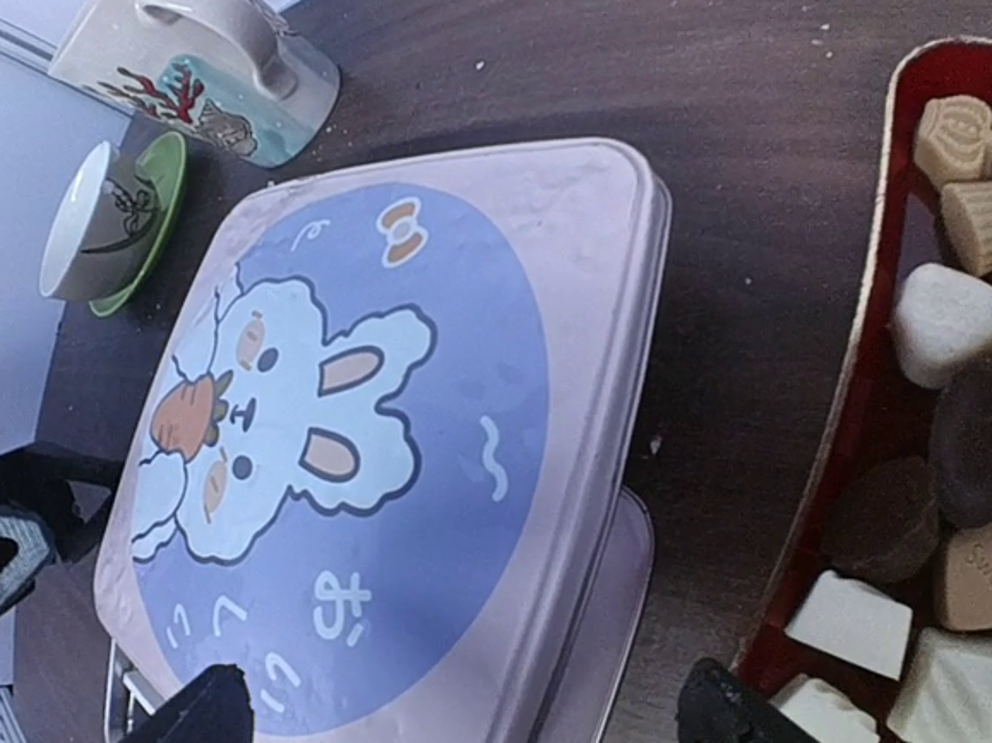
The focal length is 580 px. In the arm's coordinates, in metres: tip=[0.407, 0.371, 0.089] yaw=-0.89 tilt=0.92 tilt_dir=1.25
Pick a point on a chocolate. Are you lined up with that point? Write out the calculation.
Chocolate: at (879, 540)
Spot straight below the gripper: (477, 695)
Gap right in the image ≈ 0.072 m
Gap up in the image ≈ 0.021 m
Image right, in the arm's axes = (cos(yaw), sin(yaw)) = (cos(-0.89), sin(-0.89)) = (0.629, -0.777)
Image up, in the arm's axes = (-sin(yaw), cos(yaw)) = (0.777, 0.629)
Move = gap right × image right + gap up × image up = 0.072 × (0.629, -0.777) + 0.021 × (0.777, 0.629) = (0.062, -0.043) m
Goal = tip + move = (0.407, 0.371) + (0.062, -0.043) = (0.469, 0.328) m
Distance to move = √(0.062² + (-0.043)²) = 0.075 m
Lined up (within 0.02 m)? 0.075 ≥ 0.02, so no
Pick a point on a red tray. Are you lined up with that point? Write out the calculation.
Red tray: at (879, 418)
Spot straight below the gripper: (477, 695)
Gap right in the image ≈ 0.079 m
Gap up in the image ≈ 0.050 m
Image right, in the arm's axes = (cos(yaw), sin(yaw)) = (cos(-0.89), sin(-0.89)) = (0.629, -0.777)
Image up, in the arm's axes = (-sin(yaw), cos(yaw)) = (0.777, 0.629)
Move = gap right × image right + gap up × image up = 0.079 × (0.629, -0.777) + 0.050 × (0.777, 0.629) = (0.089, -0.030) m
Goal = tip + move = (0.407, 0.371) + (0.089, -0.030) = (0.496, 0.341) m
Distance to move = √(0.089² + (-0.030)²) = 0.094 m
Lined up (within 0.02 m)? 0.094 ≥ 0.02, so no
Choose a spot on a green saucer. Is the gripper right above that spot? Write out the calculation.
Green saucer: at (163, 161)
Spot straight below the gripper: (477, 695)
Gap right in the image ≈ -0.294 m
Gap up in the image ≈ 0.311 m
Image right, in the arm's axes = (cos(yaw), sin(yaw)) = (cos(-0.89), sin(-0.89)) = (0.629, -0.777)
Image up, in the arm's axes = (-sin(yaw), cos(yaw)) = (0.777, 0.629)
Move = gap right × image right + gap up × image up = -0.294 × (0.629, -0.777) + 0.311 × (0.777, 0.629) = (0.057, 0.424) m
Goal = tip + move = (0.407, 0.371) + (0.057, 0.424) = (0.464, 0.795) m
Distance to move = √(0.057² + 0.424²) = 0.428 m
Lined up (within 0.02 m)? 0.428 ≥ 0.02, so no
